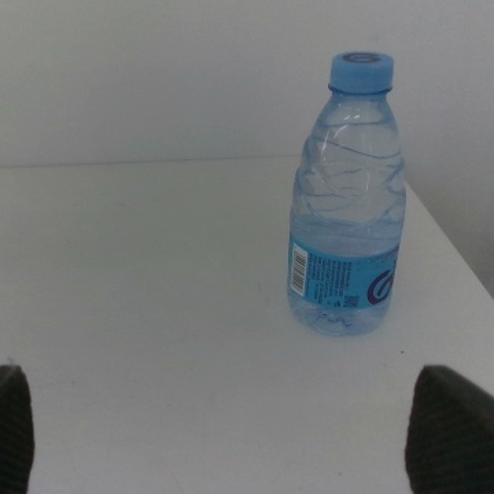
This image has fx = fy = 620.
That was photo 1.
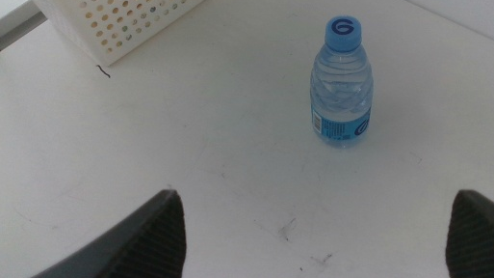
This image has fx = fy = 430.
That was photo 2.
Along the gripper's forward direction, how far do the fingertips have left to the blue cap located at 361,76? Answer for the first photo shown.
22 cm
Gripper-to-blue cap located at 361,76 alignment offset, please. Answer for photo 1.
8 cm to the right / 5 cm up
